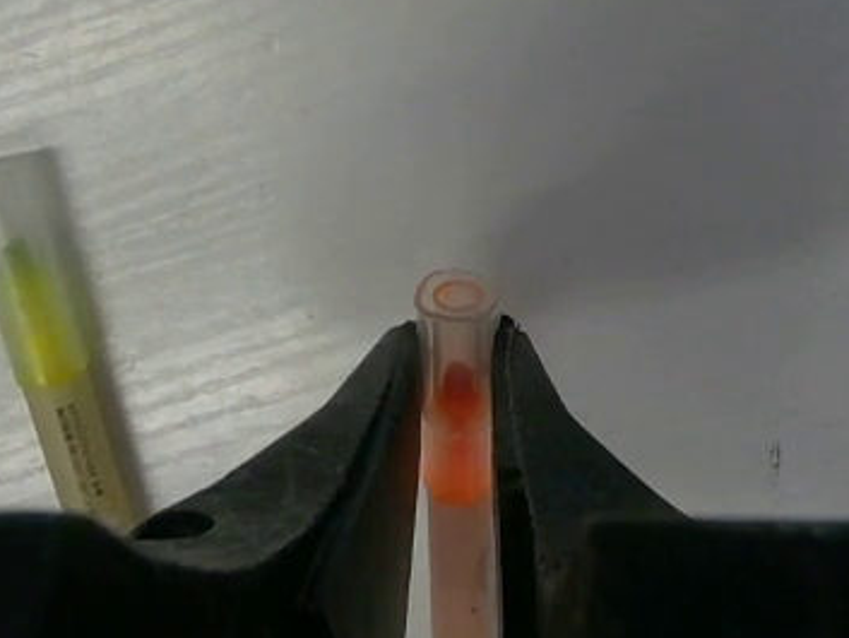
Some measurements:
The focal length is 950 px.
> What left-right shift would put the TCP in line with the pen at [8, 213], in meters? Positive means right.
-0.078
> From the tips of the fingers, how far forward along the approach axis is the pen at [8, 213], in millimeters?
24
